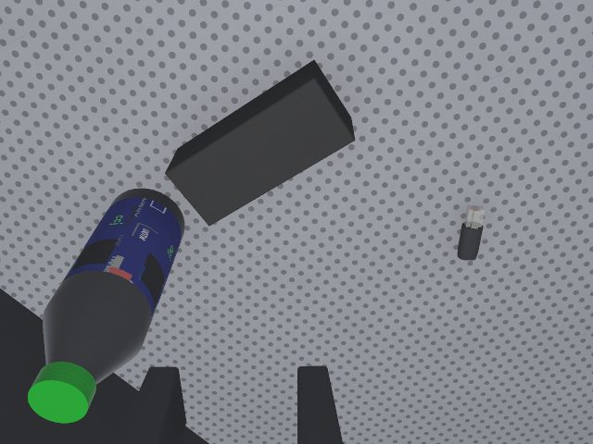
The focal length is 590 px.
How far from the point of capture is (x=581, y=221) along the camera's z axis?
0.446 meters

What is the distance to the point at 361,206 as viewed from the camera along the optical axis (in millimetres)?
444

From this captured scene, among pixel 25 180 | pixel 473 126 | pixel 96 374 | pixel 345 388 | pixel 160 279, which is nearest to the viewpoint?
pixel 96 374

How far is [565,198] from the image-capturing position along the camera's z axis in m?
0.436

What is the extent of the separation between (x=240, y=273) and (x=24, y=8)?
241mm

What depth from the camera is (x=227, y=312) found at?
0.496 metres

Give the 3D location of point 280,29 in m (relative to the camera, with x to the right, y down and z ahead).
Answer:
(-0.010, -0.125, 0.381)

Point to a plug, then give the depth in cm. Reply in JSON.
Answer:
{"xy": [471, 233], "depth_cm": 43.9}

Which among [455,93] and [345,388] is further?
[345,388]

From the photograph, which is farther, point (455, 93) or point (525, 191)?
point (525, 191)

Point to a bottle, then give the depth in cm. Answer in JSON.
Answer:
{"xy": [106, 302], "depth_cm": 32.8}

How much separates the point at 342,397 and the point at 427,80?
0.299 metres

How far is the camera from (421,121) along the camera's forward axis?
0.410 meters

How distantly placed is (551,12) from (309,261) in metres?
0.242

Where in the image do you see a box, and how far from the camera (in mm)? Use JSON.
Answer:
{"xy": [261, 144], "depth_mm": 373}

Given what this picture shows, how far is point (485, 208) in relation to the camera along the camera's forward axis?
44.2 cm

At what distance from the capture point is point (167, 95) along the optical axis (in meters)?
0.405

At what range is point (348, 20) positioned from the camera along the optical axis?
377 mm

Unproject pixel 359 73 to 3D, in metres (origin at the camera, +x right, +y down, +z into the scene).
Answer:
(0.042, -0.099, 0.394)

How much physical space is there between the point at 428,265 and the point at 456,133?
11.2 centimetres
